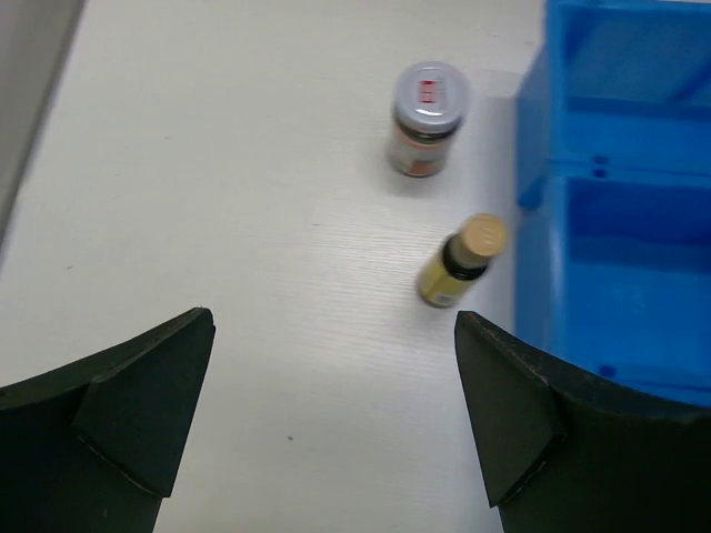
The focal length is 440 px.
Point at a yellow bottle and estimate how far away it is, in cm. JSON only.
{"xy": [468, 250], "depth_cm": 26.5}
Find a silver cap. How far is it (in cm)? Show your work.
Pixel: (430, 89)
Opposite edges: (394, 97), (469, 97)
Size in the image = 469 - 394 = 75 px
True size ≈ 6.0 cm
Distance from the camera = focal length * true size / size in the image = 440 * 6.0 / 75 = 35.2 cm
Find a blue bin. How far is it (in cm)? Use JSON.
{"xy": [613, 243], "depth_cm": 41.3}
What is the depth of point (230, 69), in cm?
47.4
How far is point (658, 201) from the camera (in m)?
0.334
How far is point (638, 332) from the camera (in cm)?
39.3
